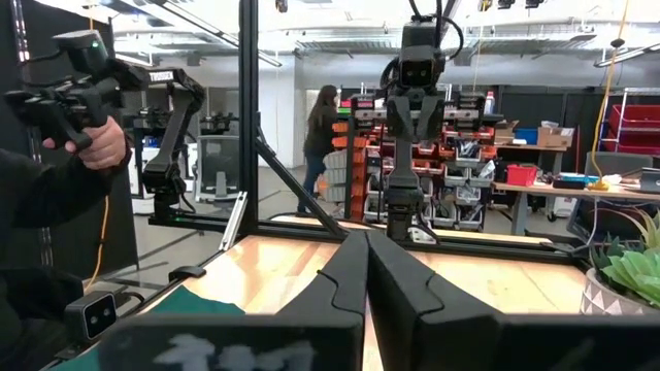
end effector lateral offset to the potted plant:
25.8 cm right
the white patterned pot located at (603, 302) sideways correction:
24.5 cm right
